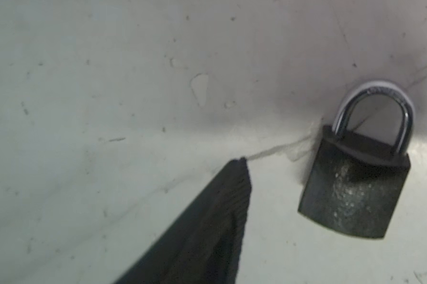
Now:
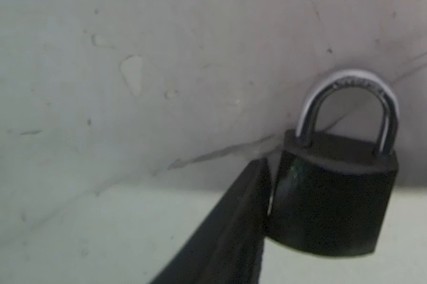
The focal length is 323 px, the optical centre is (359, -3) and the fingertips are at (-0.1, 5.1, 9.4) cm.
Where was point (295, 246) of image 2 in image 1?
[334, 223]
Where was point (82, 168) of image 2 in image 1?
[155, 169]
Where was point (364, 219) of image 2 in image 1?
[382, 207]
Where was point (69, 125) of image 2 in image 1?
[148, 132]
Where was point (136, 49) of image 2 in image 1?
[204, 68]
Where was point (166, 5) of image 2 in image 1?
[228, 33]
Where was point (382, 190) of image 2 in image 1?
[396, 182]
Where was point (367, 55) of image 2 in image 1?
[384, 67]
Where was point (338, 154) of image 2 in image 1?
[365, 148]
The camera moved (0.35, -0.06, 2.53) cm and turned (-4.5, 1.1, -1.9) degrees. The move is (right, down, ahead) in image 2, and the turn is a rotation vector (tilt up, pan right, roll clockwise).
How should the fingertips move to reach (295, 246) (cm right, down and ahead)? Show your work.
Match in image 1: (334, 223)
Lens distortion: small
With the camera's turn undone = (334, 223) rotated by (4.5, -1.1, 1.9) degrees = (322, 186)
Shift in y = 186 − 246 = -60 px
Pixels from centre = 186 − (-3) = 189 px
Depth = (focal length × move down − pixels from centre × move ahead) ÷ shift = (323 × (-0.06) − 189 × 2.53) ÷ (-60) = (-19.38 − 478.17) ÷ (-60) = -497.55 ÷ (-60) = 8.3 cm
Right of the camera ≈ -1.6 cm
Down from the camera ≈ 6.0 cm
From the fingertips = (right, down, depth) − fingertips = (-1.6, 6.0, 8.3) − (-0.1, 5.1, 9.4) = (-1.5, 0.9, -1.1) cm
Between the fingers? yes
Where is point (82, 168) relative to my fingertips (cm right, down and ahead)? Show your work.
Match in image 1: (155, 169)
Lens distortion: small
With the camera's turn undone = (155, 169) rotated by (4.5, -1.1, 1.9) degrees = (149, 133)
Shift in x = 149 − 82 = 67 px
Pixels from centre = 149 − 359 = -210 px
Depth = (focal length × move right − pixels from centre × move ahead) ÷ shift = (323 × 0.35 − (-210) × 2.53) ÷ 67 = (113.05 − (-531.3)) ÷ 67 = 644.35 ÷ 67 = 9.6 cm
Right of the camera ≈ -8.2 cm
Down from the camera ≈ 4.8 cm
From the fingertips = (right, down, depth) − fingertips = (-8.2, 4.8, 9.6) − (-0.1, 5.1, 9.4) = (-8.1, -0.3, 0.2) cm
Between the fingers? no
